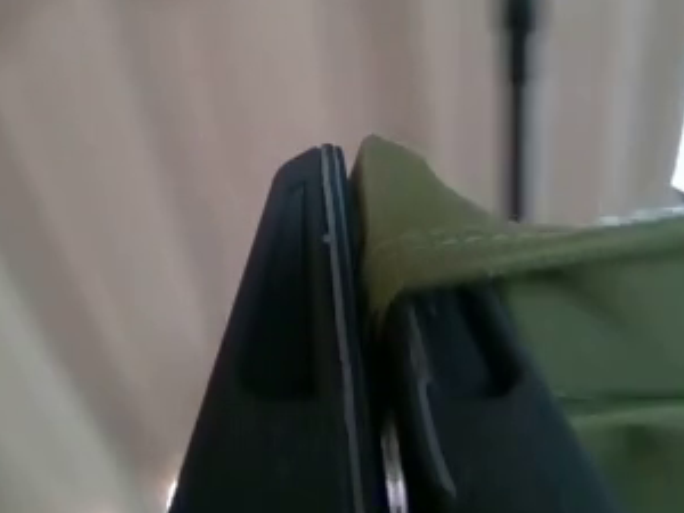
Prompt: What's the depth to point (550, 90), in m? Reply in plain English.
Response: From the viewpoint of this photo, point (550, 90) is 1.094 m away.

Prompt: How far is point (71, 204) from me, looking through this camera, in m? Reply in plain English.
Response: The distance between the camera and point (71, 204) comes out to 0.748 m.

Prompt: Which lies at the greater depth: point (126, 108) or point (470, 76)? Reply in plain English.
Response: Out of point (126, 108) and point (470, 76), the one further from the camera is point (470, 76).

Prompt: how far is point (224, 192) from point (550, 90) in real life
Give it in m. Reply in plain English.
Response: In the real scene, point (550, 90) and point (224, 192) are separated by 0.533 m, point to point.

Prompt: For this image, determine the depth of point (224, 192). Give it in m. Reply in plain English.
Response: In this image, the depth of point (224, 192) is roughly 0.856 m.

